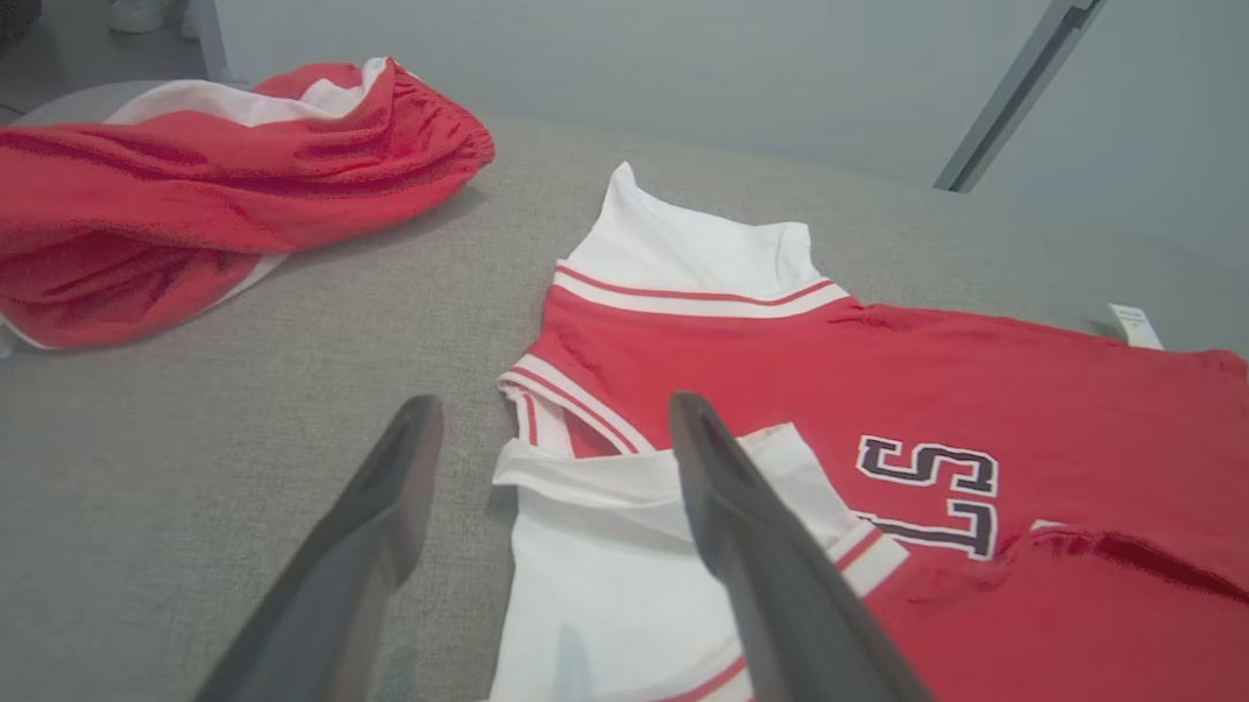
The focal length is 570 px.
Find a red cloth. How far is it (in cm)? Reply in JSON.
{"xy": [97, 225], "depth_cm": 19.5}
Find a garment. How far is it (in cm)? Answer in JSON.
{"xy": [1070, 463], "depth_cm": 25.9}
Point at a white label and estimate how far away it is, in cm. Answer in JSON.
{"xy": [1132, 318], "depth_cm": 35.6}
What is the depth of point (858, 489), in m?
0.233
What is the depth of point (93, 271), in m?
0.213
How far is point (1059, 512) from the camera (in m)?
0.238
